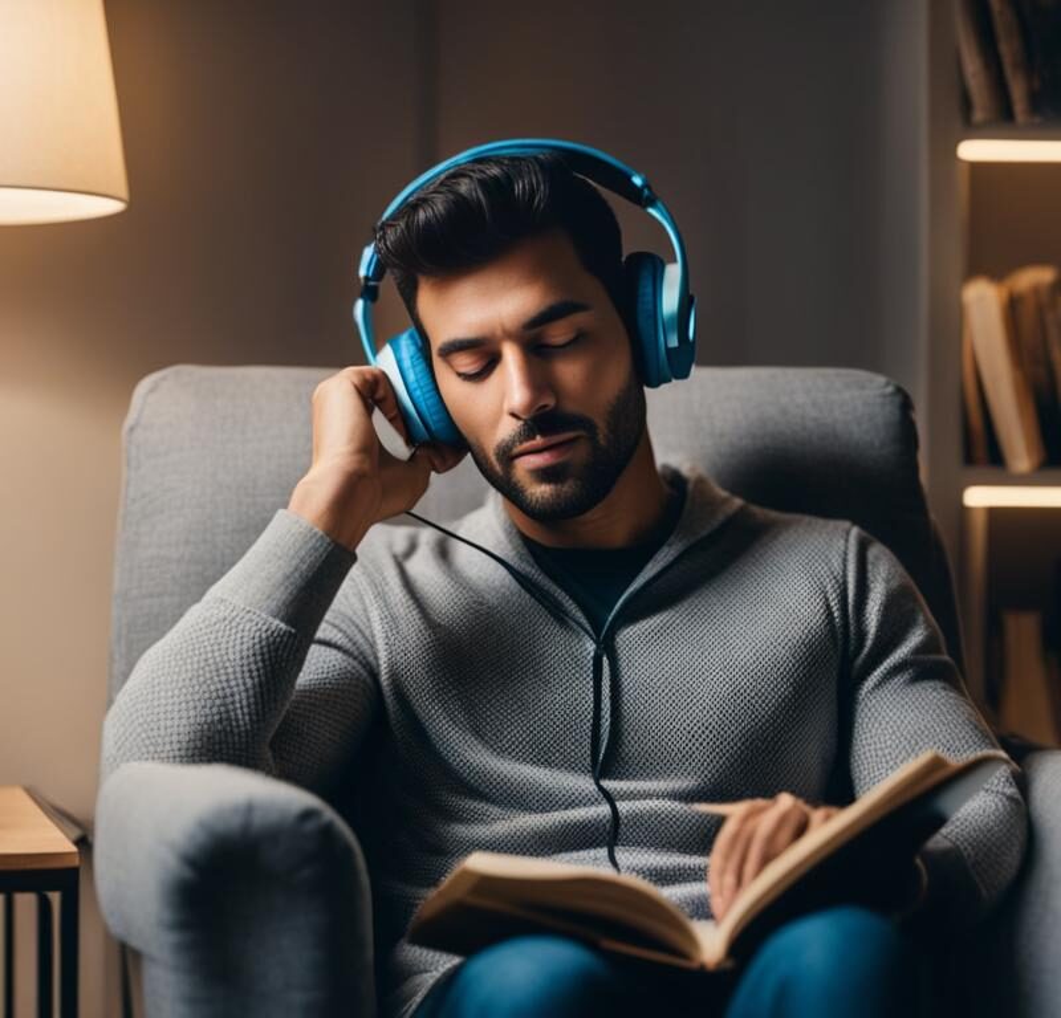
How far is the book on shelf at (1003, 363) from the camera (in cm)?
218.4
